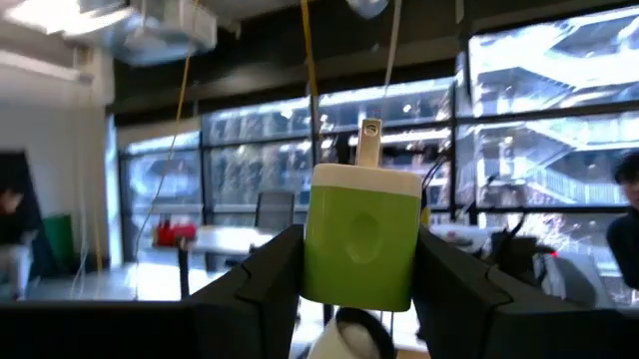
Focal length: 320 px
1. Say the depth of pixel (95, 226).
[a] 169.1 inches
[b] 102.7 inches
a
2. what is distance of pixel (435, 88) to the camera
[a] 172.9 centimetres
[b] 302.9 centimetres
b
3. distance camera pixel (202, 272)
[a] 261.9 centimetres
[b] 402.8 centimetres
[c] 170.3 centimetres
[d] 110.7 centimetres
b
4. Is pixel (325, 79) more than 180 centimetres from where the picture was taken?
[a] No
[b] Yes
b
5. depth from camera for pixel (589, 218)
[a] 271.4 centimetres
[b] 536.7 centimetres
a
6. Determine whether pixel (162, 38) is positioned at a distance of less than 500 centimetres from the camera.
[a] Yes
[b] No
a
